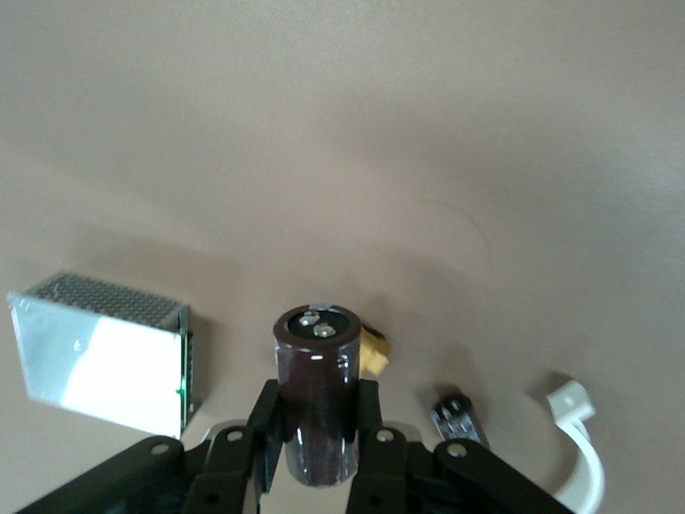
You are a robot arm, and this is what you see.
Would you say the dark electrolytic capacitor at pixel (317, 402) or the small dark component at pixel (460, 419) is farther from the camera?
The small dark component.
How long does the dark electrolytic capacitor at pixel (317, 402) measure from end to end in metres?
0.064 meters.
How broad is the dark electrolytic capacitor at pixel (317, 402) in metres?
0.027 meters.
